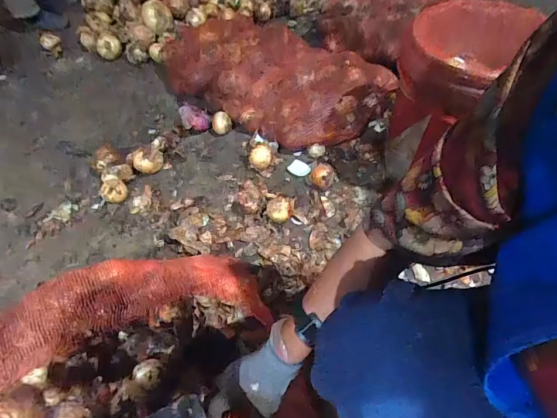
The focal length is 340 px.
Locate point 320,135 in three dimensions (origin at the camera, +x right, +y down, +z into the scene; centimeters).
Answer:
(11.6, -20.4, 94.6)

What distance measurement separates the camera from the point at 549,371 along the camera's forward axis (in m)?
0.206

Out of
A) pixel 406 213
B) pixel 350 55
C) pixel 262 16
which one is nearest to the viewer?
pixel 406 213

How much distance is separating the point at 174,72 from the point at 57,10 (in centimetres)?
88.1

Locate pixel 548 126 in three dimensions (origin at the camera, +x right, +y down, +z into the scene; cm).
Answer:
(15.8, -4.8, 19.9)

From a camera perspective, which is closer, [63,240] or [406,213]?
[406,213]

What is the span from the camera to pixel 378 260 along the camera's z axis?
0.399 meters

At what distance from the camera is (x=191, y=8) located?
4.599 ft

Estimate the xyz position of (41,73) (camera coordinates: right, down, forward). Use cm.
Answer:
(-84.9, -48.4, 121.8)

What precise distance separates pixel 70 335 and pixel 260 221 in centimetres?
45.2

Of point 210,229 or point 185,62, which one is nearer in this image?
point 210,229

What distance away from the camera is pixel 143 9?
1275 mm

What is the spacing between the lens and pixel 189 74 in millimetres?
1047

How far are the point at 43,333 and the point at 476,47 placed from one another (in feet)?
3.480

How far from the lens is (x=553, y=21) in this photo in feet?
0.651

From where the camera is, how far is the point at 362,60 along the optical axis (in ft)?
3.293

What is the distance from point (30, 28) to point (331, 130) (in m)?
1.468

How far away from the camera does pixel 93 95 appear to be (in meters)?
1.204

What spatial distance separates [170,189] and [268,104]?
36.4 centimetres

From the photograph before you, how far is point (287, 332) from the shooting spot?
0.450m

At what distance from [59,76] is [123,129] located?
1.553ft

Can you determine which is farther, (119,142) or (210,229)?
(119,142)

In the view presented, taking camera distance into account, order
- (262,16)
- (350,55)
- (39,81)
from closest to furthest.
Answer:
(350,55) < (39,81) < (262,16)
